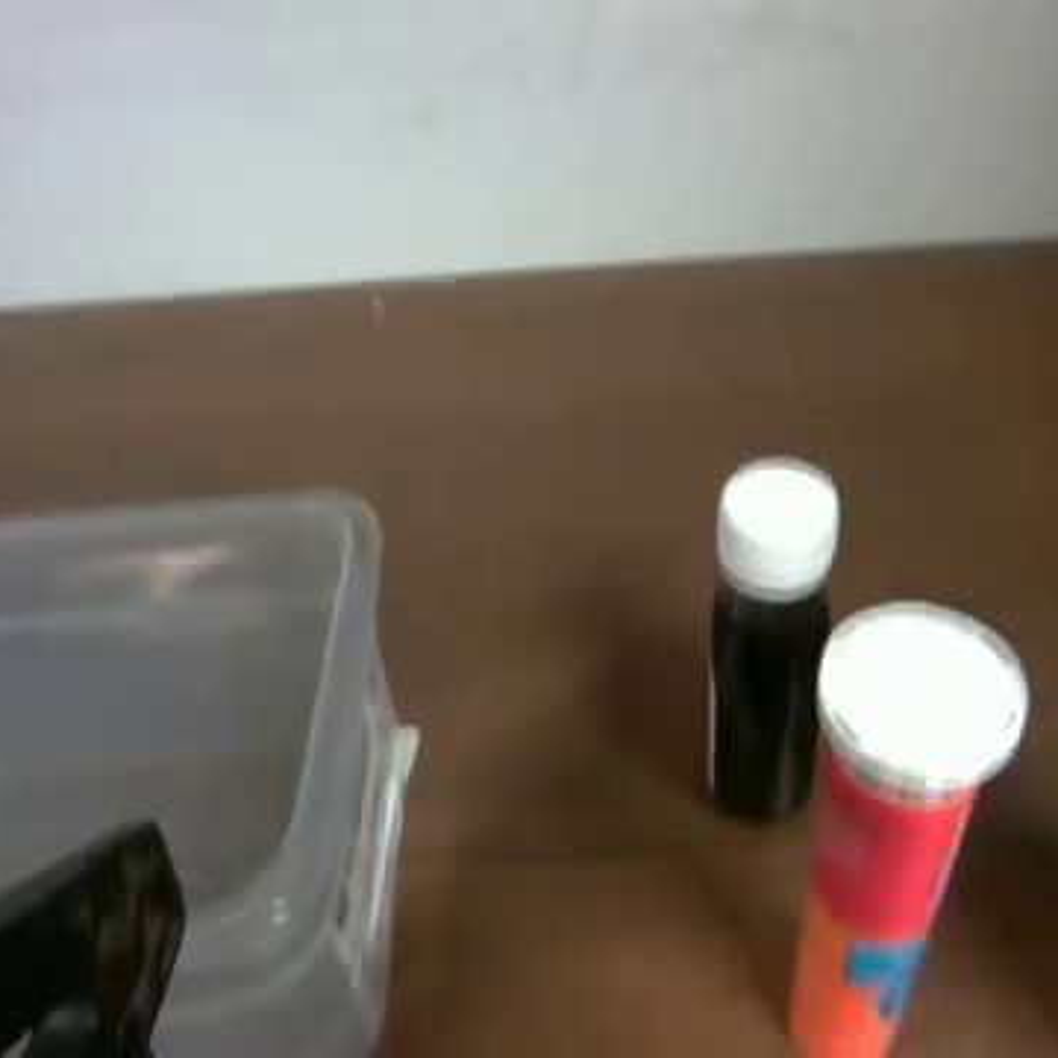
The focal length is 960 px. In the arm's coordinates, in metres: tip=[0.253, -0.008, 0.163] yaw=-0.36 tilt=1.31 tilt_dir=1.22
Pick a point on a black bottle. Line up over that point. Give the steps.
Black bottle: at (771, 639)
Spot straight below the gripper: below the image
Error right in the image ≈ 0.030 m
Error up in the image ≈ 0.119 m
Image right, in the arm's axes = (cos(yaw), sin(yaw)) = (cos(-0.36), sin(-0.36)) = (0.936, -0.352)
Image up, in the arm's axes = (-sin(yaw), cos(yaw)) = (0.352, 0.936)
Move = error right · image right + error up · image up = 0.030 · (0.936, -0.352) + 0.119 · (0.352, 0.936) = (0.070, 0.101) m
New position = tip + move = (0.253, -0.008) + (0.070, 0.101) = (0.323, 0.093) m
Length of the move = √(0.070² + 0.101²) = 0.123 m
Lined up before moving (within 0.02 m)? 0.123 ≥ 0.02, so no
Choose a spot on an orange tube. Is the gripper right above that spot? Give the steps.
Orange tube: at (894, 824)
Spot straight below the gripper: below the image
Error right in the image ≈ 0.042 m
Error up in the image ≈ 0.042 m
Image right, in the arm's axes = (cos(yaw), sin(yaw)) = (cos(-0.36), sin(-0.36)) = (0.936, -0.352)
Image up, in the arm's axes = (-sin(yaw), cos(yaw)) = (0.352, 0.936)
Move = error right · image right + error up · image up = 0.042 · (0.936, -0.352) + 0.042 · (0.352, 0.936) = (0.054, 0.025) m
New position = tip + move = (0.253, -0.008) + (0.054, 0.025) = (0.307, 0.017) m
Length of the move = √(0.054² + 0.025²) = 0.060 m
Lined up (within 0.02 m)? 0.060 ≥ 0.02, so no
